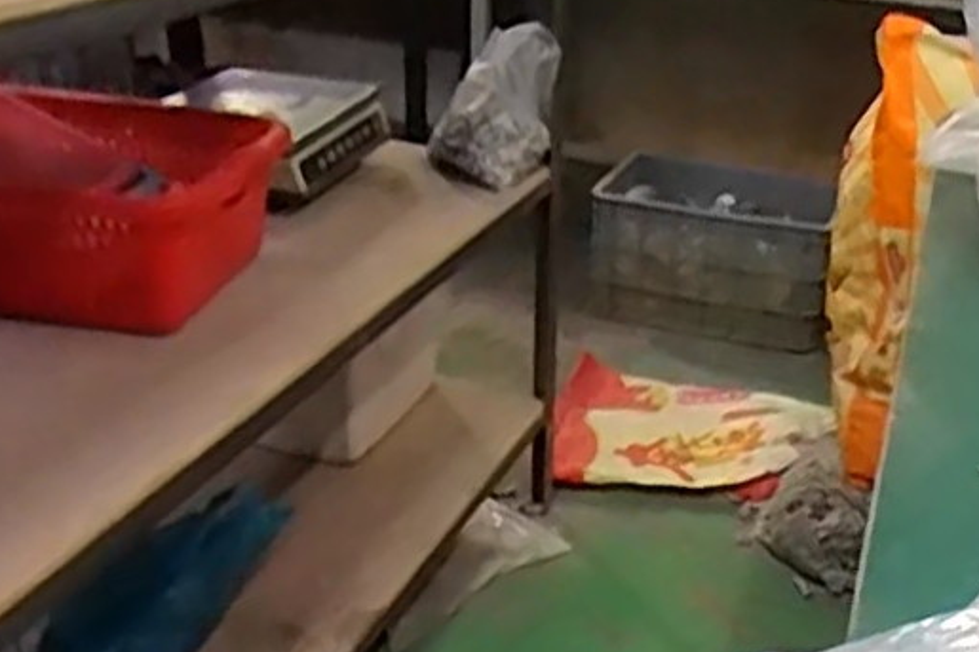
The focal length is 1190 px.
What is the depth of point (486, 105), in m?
1.453
